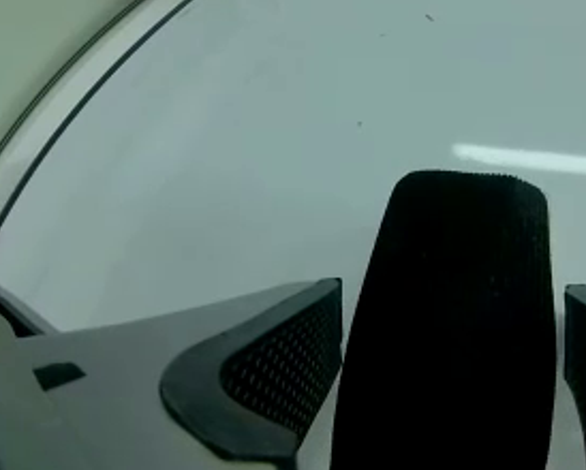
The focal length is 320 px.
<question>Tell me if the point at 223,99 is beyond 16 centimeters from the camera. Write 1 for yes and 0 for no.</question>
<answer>1</answer>
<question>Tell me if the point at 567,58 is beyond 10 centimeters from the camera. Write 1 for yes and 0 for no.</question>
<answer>1</answer>
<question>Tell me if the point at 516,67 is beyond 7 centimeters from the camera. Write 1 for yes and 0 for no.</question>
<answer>1</answer>
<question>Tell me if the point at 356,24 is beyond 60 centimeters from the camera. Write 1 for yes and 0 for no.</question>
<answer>0</answer>
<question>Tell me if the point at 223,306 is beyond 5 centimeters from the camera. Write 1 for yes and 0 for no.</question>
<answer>1</answer>
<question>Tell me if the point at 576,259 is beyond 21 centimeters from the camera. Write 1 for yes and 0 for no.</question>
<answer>0</answer>
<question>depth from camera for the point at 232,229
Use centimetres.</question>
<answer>22.2 centimeters</answer>
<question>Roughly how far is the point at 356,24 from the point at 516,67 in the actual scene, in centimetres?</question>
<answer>16.0 centimeters</answer>
